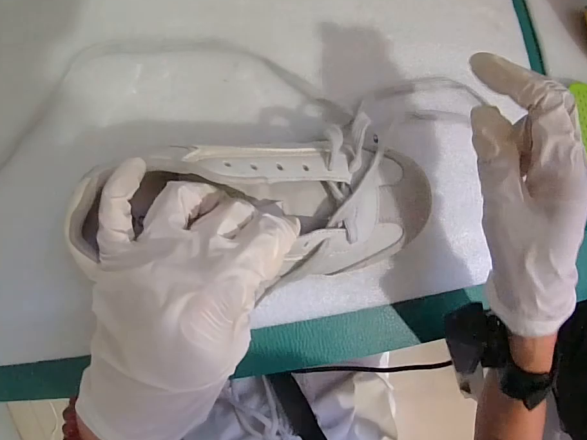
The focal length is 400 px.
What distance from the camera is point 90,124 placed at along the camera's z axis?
24.6 cm

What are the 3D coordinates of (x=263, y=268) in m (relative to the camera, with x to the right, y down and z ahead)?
(-0.014, 0.022, 0.179)

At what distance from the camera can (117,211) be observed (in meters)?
0.179

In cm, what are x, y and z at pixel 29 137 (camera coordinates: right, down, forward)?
(-18.3, -6.7, 23.3)

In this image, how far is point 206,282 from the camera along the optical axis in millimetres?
156

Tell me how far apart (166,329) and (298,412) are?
0.949 ft

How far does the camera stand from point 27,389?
0.259 meters

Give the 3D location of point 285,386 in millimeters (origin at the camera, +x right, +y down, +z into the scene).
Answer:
(-6, 185, 417)

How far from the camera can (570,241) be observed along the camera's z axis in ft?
0.540

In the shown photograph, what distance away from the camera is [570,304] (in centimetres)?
18.9

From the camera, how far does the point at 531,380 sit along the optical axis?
217mm

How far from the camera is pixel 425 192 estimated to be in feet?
0.844

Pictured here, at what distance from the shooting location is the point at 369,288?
298mm

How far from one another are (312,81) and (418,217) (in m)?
0.119

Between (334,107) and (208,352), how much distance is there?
193mm
